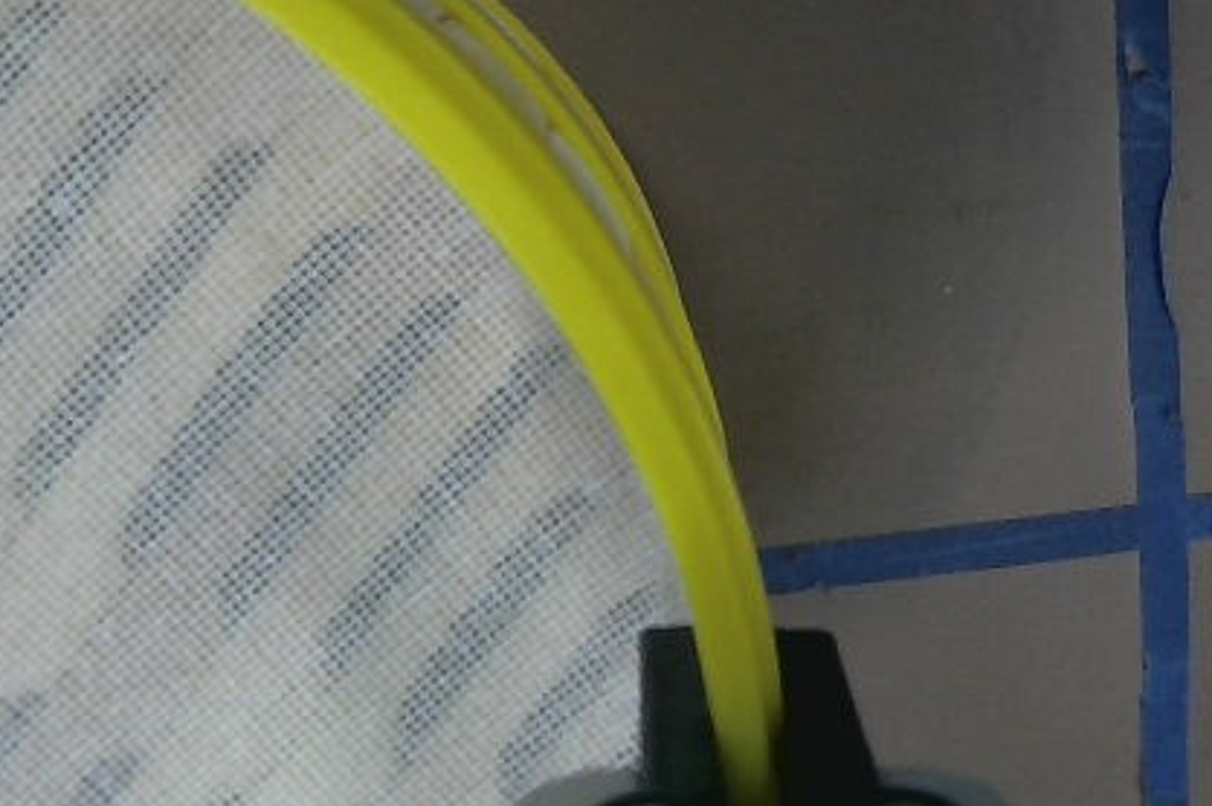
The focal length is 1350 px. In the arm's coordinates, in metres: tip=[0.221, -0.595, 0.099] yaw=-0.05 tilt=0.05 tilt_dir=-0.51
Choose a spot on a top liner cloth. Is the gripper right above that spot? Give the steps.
Top liner cloth: at (50, 491)
Spot straight below the gripper: (673, 458)
Gap right in the picture: about -0.081 m
Gap up in the picture: about 0.028 m, after correcting for the viewing angle (in raw pixels, the point is below the landing spot)
Picture right, in the arm's axes = (cos(yaw), sin(yaw)) = (cos(-0.05), sin(-0.05)) = (0.999, -0.050)
Picture up, in the arm's axes = (-sin(yaw), cos(yaw)) = (0.050, 0.999)
Move = gap right * picture right + gap up * picture up = -0.081 * (0.999, -0.050) + 0.028 * (0.050, 0.999) = (-0.080, 0.032) m
Target = tip + move = (0.221, -0.595) + (-0.080, 0.032) = (0.141, -0.563) m
Distance to move = sqrt((-0.080)^2 + 0.032^2) = 0.086 m
Lined up (within 0.02 m)? 0.086 >= 0.02, so no
